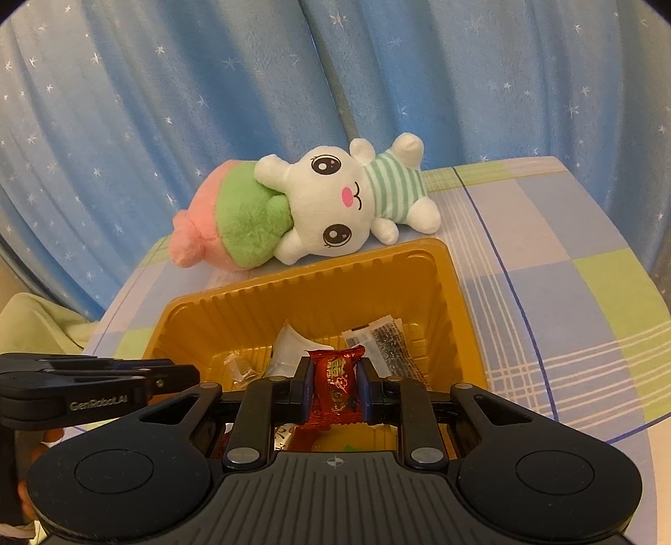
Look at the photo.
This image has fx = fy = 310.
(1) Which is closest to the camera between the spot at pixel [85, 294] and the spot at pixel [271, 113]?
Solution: spot at pixel [271, 113]
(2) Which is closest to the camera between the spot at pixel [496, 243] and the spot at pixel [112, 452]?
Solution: spot at pixel [112, 452]
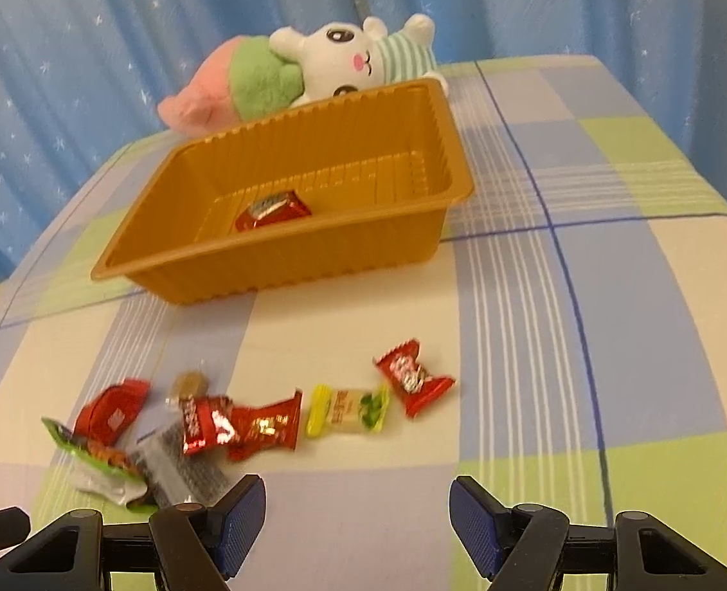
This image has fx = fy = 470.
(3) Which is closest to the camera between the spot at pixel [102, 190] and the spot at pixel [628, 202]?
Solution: spot at pixel [628, 202]
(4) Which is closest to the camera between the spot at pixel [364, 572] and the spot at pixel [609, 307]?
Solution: spot at pixel [364, 572]
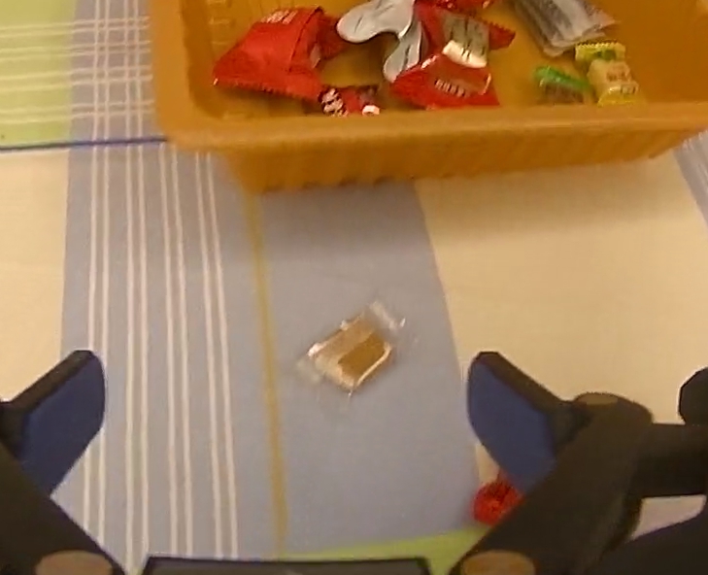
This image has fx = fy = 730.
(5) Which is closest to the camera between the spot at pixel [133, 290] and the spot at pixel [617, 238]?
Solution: spot at pixel [133, 290]
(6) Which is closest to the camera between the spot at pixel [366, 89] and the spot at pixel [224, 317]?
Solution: spot at pixel [224, 317]
